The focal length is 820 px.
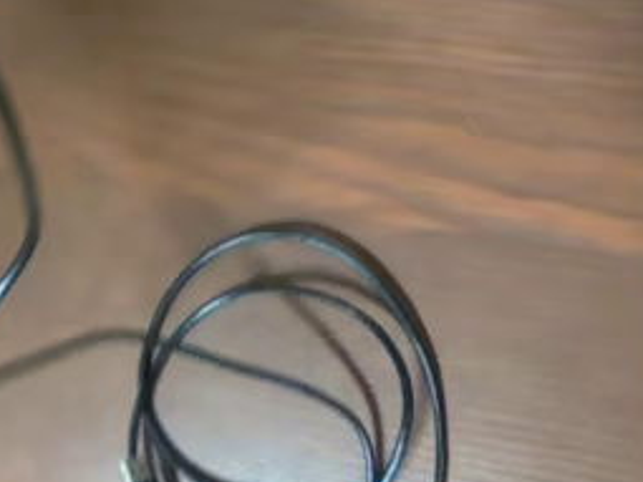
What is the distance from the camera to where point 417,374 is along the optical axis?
0.377 meters

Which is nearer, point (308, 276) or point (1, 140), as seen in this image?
point (308, 276)

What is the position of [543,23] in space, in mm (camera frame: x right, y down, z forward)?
(104, -102, 393)

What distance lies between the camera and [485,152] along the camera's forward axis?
0.388 meters

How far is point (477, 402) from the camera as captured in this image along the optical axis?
370 millimetres

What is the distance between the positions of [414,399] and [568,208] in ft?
0.366

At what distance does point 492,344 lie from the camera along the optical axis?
1.223 feet

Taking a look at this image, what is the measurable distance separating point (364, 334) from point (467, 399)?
5.6cm

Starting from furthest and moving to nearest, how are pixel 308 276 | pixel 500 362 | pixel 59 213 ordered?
pixel 59 213 → pixel 308 276 → pixel 500 362

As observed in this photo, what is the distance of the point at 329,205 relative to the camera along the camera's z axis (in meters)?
0.398

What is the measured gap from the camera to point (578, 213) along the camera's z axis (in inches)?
14.77

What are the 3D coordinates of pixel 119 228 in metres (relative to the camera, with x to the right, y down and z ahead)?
(-0.104, -0.006, 0.417)

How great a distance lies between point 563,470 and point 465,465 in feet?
0.138

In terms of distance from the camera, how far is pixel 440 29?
402 mm

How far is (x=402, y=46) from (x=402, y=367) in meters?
0.155

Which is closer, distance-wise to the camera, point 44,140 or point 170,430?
point 170,430

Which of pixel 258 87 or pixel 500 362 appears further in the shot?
pixel 258 87

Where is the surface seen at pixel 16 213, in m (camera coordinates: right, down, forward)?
(-0.163, -0.015, 0.431)

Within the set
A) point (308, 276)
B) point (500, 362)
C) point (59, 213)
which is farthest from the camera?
point (59, 213)

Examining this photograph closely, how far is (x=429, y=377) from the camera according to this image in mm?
375

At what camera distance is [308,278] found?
394 millimetres

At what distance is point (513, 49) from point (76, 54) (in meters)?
0.227

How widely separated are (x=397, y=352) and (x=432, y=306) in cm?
2.7
